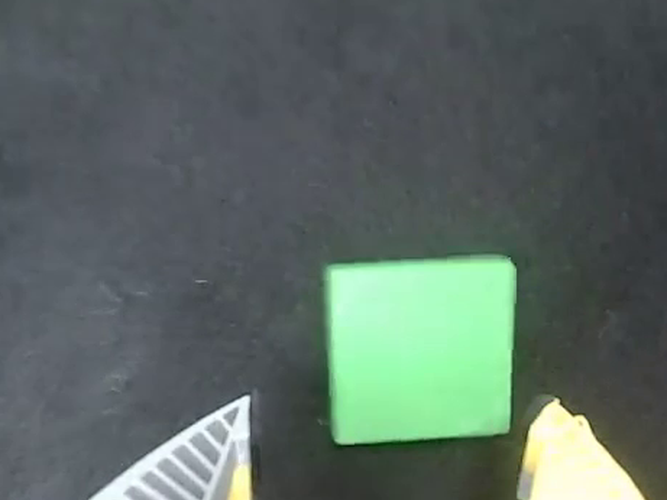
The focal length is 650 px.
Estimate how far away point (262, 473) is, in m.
0.147
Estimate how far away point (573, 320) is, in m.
0.145
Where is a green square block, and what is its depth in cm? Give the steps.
Position in the image: (420, 350)
Endpoints: (327, 354), (512, 346)
Size in the image = √((512 − 327)² + (354 − 346)²) = 185 px
Physical size ≈ 3.8 cm
Distance = focal length × physical size ÷ size in the image = 650 × 3.8 ÷ 185 = 13.4 cm
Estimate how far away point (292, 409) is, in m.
0.145
